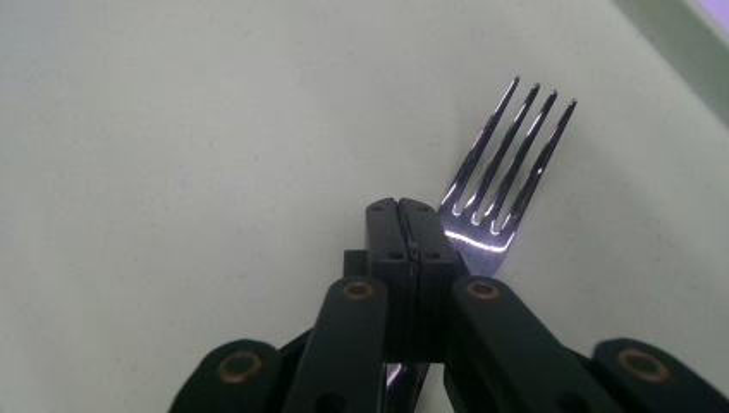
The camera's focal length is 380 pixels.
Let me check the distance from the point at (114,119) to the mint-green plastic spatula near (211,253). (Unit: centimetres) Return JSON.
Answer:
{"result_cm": null}
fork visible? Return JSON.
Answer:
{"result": true}
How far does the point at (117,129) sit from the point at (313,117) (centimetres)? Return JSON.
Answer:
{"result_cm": 7.2}
